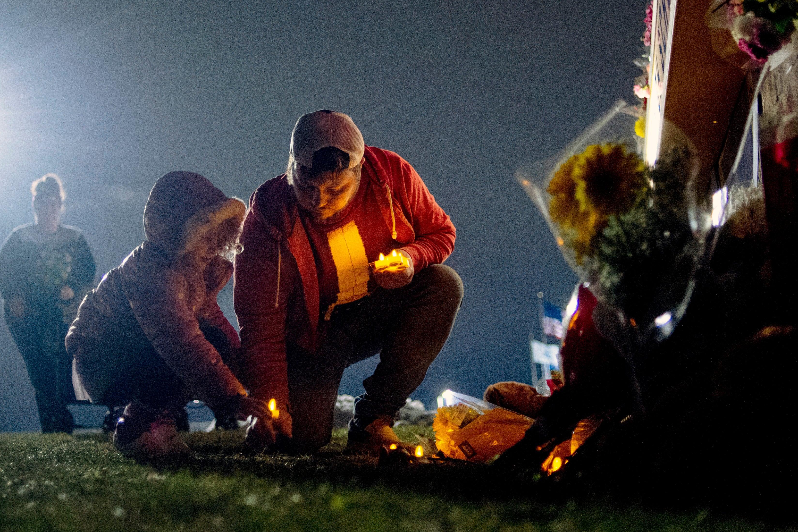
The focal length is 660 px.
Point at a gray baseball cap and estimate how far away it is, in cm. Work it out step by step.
Position in the image: (325, 137)
Edge pixels: (290, 139), (363, 137)
Apparent size = √((363 − 290)² + (139 − 137)²) = 73 px
Actual size ≈ 22.3 cm
Distance from the camera = focal length × actual size ÷ apparent size = 660 × 22.3 ÷ 73 = 201.6 cm
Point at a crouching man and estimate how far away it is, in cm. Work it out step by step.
Position in the image: (340, 284)
Edge pixels: (322, 445), (350, 119)
Apparent size = √((350 − 322)² + (445 − 119)²) = 327 px
Actual size ≈ 107.4 cm
Distance from the camera = focal length × actual size ÷ apparent size = 660 × 107.4 ÷ 327 = 216.8 cm
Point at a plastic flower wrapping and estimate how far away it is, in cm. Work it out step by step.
Position in the image: (625, 225)
Edge pixels: (597, 119), (658, 338)
Apparent size = √((658 − 597)² + (338 − 119)²) = 227 px
Actual size ≈ 39.2 cm
Distance from the camera = focal length × actual size ÷ apparent size = 660 × 39.2 ÷ 227 = 114.0 cm
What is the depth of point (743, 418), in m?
1.051
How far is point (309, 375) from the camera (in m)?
2.224
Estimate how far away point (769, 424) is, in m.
1.040
